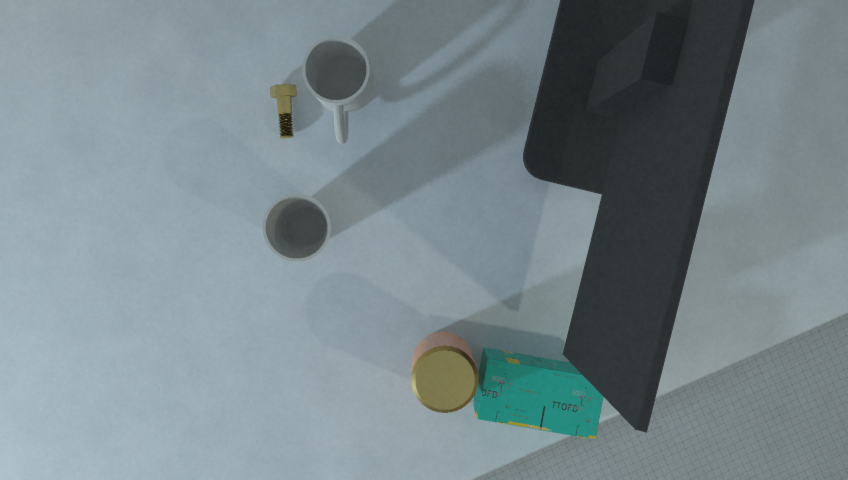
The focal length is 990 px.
(1) Camera distance of the mug at [339, 78] in centimetres? Just the number.
Solution: 107.7
(2) Please report the distance between the lens and the can at [444, 372]. Measure in centimetres. Just the number.
Solution: 96.9
(3) Tell me how far into the scene the cup at [296, 227] sits, measured from the camera. Measure in centimetres. Just the number.
Solution: 108.2
(4) depth check: the bolt at [284, 107] vs the point at [674, 49], which is farther
Solution: bolt at [284, 107]
(5) What distance is the point at [703, 315] from the camera at in centimetres? Just the number.
Solution: 109.0
(6) Of the point at [716, 78] and the point at [537, 416], which lies nearer to the camera?
Solution: point at [716, 78]
(7) Is the point at [513, 18] less than 200 centimetres from the camera? Yes or no?
Solution: Yes.
(8) How far into the scene is the point at [31, 455], counting from the camera in centimetres? Just the number.
Solution: 109.4
